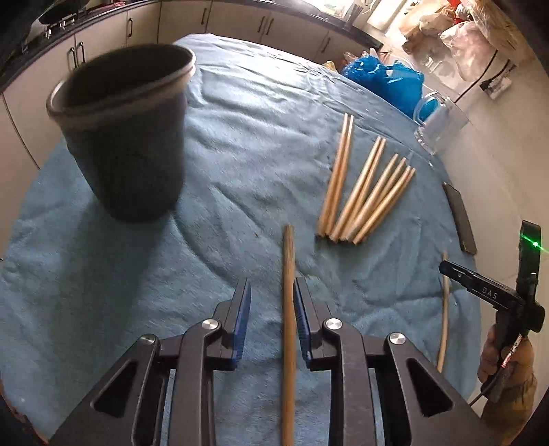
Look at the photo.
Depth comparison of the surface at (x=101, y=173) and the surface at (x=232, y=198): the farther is the surface at (x=232, y=198).
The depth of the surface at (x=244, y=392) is 10.8cm.
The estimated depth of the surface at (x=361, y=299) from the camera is 16.5cm.
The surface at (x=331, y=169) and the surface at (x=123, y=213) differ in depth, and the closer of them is the surface at (x=123, y=213).
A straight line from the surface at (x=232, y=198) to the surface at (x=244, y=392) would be 14.4cm long.
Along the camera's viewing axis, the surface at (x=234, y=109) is 21.2cm out.
